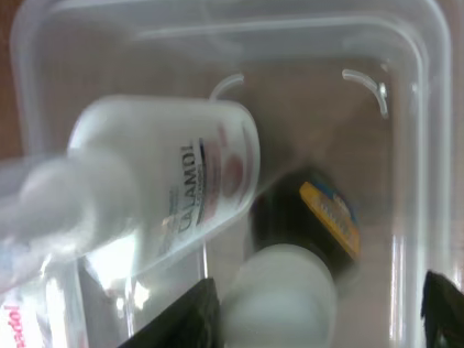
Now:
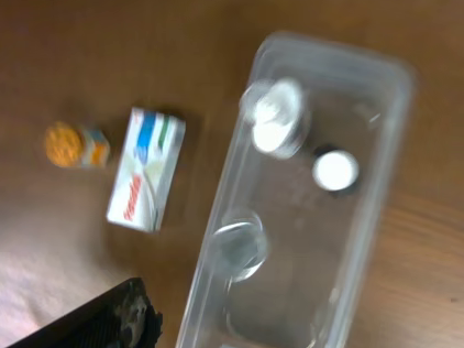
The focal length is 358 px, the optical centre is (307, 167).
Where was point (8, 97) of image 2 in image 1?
out of view
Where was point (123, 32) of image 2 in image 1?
out of view
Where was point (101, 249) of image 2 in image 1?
out of view
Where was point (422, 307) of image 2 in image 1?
out of view
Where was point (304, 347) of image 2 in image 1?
out of view
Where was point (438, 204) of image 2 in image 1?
out of view
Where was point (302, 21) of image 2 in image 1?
out of view
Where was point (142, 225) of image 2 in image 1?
out of view
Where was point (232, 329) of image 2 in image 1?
out of view
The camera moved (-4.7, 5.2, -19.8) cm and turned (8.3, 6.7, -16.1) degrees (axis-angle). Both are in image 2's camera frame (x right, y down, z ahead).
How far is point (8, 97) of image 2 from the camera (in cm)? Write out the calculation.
Match in image 1: out of view, so can't triangulate
Depth ≈ 42.9 cm
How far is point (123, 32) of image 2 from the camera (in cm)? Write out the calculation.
Match in image 1: out of view, so can't triangulate
Depth ≈ 42.0 cm
